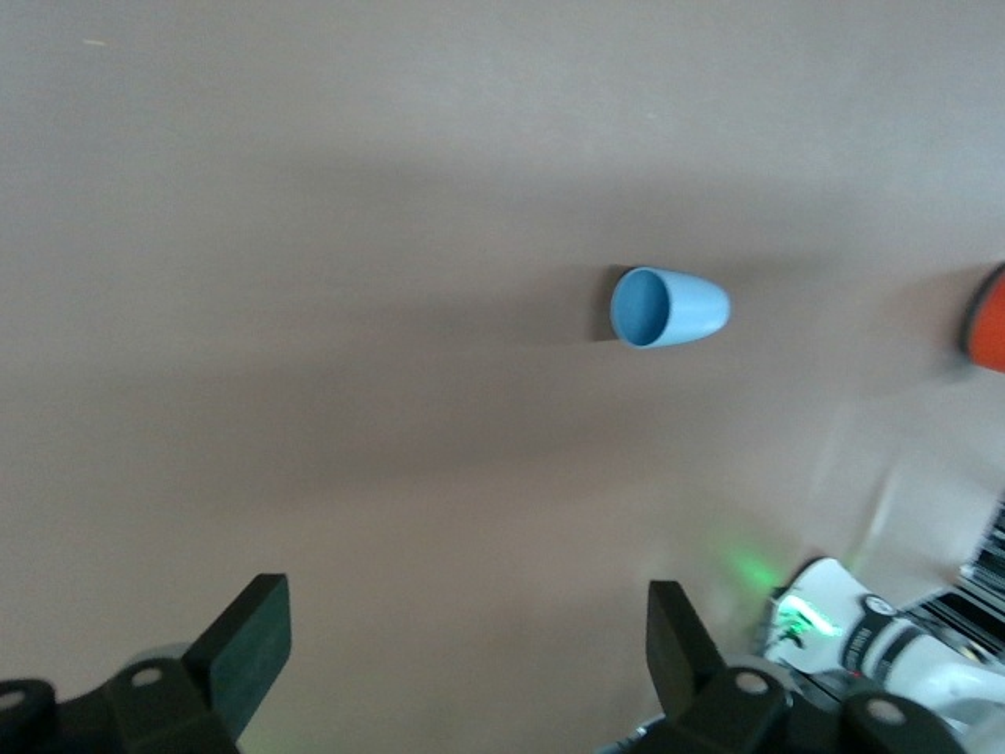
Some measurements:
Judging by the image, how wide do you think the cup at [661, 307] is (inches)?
Width-wise, the cup at [661, 307] comes in at 2.8 in.
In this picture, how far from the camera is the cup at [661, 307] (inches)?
The depth of the cup at [661, 307] is 24.3 in.
